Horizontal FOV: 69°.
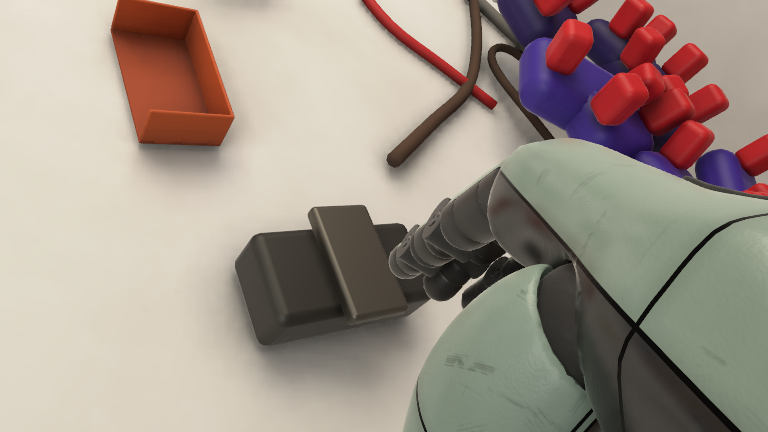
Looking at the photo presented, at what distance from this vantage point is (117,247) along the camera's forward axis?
0.368 meters

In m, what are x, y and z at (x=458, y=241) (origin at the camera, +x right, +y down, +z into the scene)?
(0.023, 0.008, 0.169)

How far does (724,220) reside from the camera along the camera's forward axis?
0.069 meters

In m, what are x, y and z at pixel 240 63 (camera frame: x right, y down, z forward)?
(-0.136, -0.145, 0.531)

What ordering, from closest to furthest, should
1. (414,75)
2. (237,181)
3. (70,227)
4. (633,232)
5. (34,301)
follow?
(633,232)
(34,301)
(70,227)
(237,181)
(414,75)

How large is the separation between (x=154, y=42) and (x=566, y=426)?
1.606 ft

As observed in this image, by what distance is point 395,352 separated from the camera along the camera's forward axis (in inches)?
17.39

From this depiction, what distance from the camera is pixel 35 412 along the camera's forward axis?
29.5 centimetres

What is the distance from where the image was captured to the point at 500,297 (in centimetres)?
9.2

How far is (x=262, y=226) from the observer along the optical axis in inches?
17.34

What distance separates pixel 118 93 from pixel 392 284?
0.261 metres

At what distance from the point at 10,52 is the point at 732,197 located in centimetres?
47.3

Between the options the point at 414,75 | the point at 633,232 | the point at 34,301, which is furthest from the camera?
the point at 414,75

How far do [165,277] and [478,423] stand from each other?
0.329 metres

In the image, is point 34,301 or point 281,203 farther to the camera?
point 281,203

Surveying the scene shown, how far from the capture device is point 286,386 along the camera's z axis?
0.378 metres

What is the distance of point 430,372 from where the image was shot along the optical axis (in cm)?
9.7

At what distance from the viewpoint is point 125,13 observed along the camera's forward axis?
0.454 meters

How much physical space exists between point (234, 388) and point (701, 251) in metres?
0.338

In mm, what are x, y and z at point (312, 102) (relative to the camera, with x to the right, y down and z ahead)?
(-71, -113, 556)

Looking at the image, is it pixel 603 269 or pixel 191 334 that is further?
pixel 191 334

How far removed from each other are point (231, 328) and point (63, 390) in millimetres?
104

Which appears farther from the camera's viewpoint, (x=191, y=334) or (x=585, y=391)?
(x=191, y=334)
